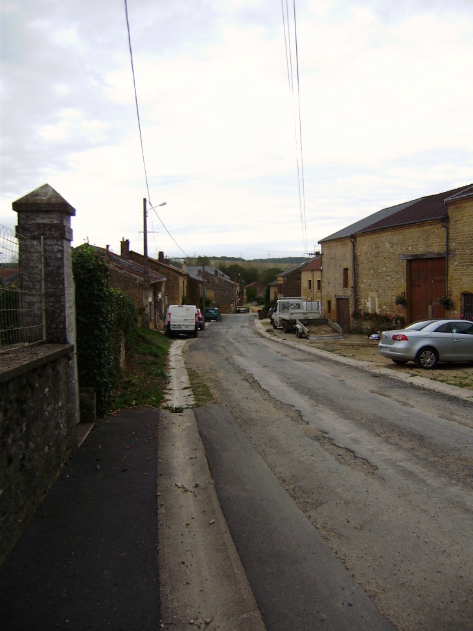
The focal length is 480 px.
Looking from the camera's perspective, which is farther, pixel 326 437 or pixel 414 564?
pixel 326 437

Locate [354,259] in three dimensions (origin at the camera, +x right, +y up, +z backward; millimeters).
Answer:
(7364, 3510, -30141)

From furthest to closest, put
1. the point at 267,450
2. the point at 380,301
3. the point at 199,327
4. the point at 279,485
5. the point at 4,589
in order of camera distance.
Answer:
the point at 199,327
the point at 380,301
the point at 267,450
the point at 279,485
the point at 4,589

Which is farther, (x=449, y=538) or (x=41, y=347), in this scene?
(x=41, y=347)

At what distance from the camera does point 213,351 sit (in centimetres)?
2042

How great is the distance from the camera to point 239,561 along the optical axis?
372 cm

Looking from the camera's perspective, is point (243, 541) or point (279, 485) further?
point (279, 485)

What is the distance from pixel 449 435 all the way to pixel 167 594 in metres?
5.04

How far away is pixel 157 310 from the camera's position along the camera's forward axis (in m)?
35.9

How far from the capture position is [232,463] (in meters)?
5.96

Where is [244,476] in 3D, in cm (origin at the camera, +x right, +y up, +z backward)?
(9, -183, -549)

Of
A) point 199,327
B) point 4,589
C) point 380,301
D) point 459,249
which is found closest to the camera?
point 4,589

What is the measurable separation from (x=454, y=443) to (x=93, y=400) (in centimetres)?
517

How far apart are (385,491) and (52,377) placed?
3707 millimetres

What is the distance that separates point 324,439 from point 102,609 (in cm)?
436

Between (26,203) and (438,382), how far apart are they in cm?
962

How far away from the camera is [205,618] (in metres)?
3.09

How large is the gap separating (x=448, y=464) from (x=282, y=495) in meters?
2.19

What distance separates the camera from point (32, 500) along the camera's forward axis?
4301 millimetres

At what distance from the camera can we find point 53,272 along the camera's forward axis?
605 centimetres

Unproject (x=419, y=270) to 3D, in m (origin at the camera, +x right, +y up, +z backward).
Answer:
(8.88, 2.20, -23.47)

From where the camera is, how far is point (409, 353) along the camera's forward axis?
1355 cm

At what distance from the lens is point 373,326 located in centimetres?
2752
